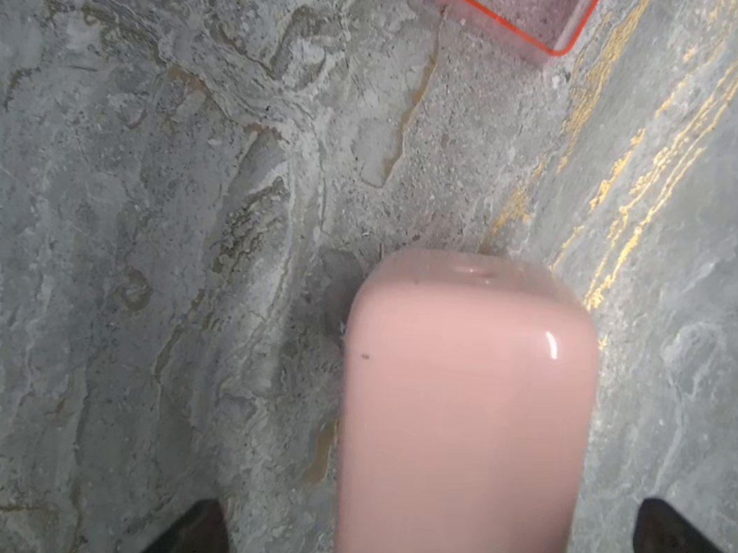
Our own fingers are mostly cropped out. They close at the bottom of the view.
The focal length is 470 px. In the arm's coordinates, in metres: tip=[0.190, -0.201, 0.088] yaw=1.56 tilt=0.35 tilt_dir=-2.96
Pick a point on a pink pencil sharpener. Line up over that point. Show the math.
Pink pencil sharpener: at (472, 336)
Where the gripper would land: (449, 378)
Offset right in the image ~ 0.008 m
Offset up in the image ~ 0.038 m
Image right, in the arm's axes = (cos(yaw), sin(yaw)) = (cos(1.56), sin(1.56)) = (0.011, 1.000)
Image up, in the arm's axes = (-sin(yaw), cos(yaw)) = (-1.000, 0.011)
Move = offset right * image right + offset up * image up = 0.008 * (0.011, 1.000) + 0.038 * (-1.000, 0.011) = (-0.038, 0.008) m
Goal = tip + move = (0.190, -0.201) + (-0.038, 0.008) = (0.152, -0.193) m
Length of the move = sqrt((-0.038)**2 + 0.008**2) = 0.039 m
Lined up before the move (within 0.02 m)? 0.039 >= 0.02, so no
